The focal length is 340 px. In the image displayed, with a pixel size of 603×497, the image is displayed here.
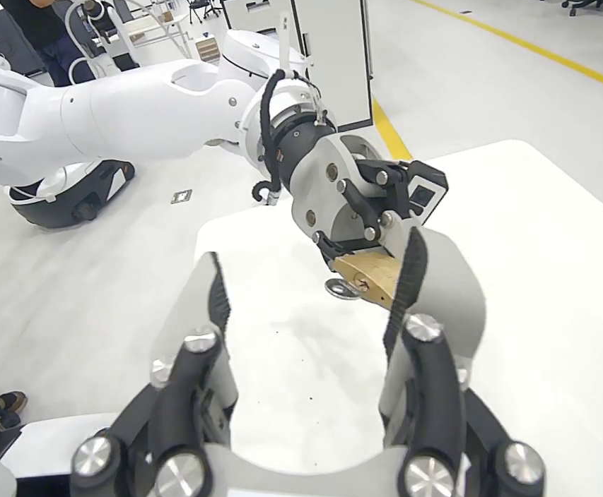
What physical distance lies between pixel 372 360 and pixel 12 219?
357.6 cm

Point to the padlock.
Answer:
(372, 273)

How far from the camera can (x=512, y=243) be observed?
0.424m

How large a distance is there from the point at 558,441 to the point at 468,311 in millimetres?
287

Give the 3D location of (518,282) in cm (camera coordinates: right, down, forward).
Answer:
(25.3, 3.9, 38.3)

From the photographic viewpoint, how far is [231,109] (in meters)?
0.282

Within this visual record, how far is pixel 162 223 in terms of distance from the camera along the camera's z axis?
2.104 meters

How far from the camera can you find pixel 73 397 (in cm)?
132.9

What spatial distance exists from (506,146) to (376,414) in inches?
19.71

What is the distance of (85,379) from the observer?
1.382 metres

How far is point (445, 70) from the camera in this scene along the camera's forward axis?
273.5 centimetres

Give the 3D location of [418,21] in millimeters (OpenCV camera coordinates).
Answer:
(1407, -2688, 3897)

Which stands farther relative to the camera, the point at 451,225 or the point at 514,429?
the point at 451,225

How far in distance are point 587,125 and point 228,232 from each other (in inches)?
86.15

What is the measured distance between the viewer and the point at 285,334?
0.414m

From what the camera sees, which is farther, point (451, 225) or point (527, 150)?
point (527, 150)

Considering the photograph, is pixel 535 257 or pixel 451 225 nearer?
pixel 535 257

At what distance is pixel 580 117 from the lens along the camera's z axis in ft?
6.082

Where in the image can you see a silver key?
(343, 291)
